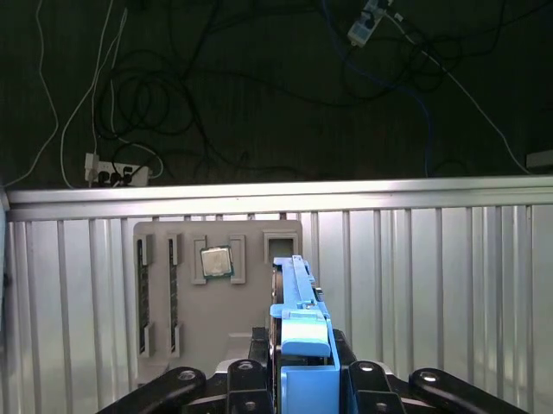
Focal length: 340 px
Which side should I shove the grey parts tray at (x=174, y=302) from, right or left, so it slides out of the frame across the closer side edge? Right.
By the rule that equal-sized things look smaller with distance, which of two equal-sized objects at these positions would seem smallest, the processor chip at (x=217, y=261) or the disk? The processor chip.
